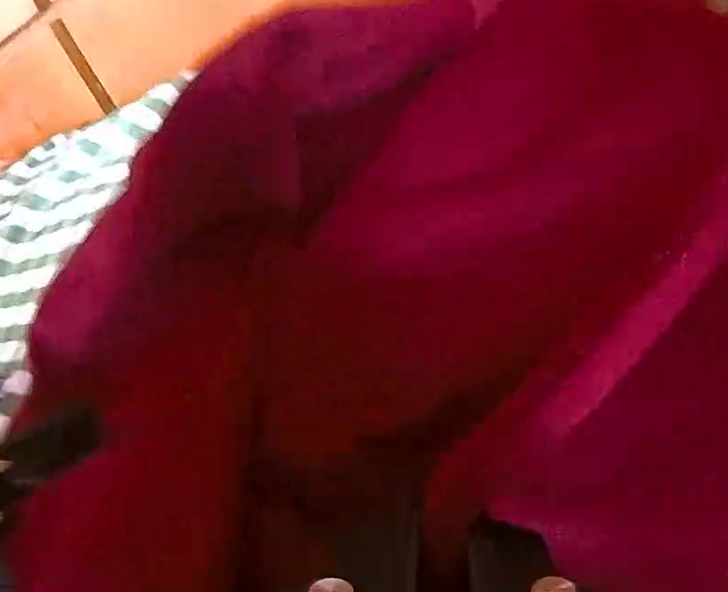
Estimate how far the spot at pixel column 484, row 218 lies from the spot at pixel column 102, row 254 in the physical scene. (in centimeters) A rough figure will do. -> about 14 cm
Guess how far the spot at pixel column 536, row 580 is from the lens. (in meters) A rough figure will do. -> about 0.07 m
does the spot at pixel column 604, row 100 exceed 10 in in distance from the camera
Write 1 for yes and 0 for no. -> 0
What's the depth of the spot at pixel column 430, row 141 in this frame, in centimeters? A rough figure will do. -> about 20 cm
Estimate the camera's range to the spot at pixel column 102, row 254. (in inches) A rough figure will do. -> about 8 in
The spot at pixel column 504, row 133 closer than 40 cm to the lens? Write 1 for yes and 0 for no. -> 1
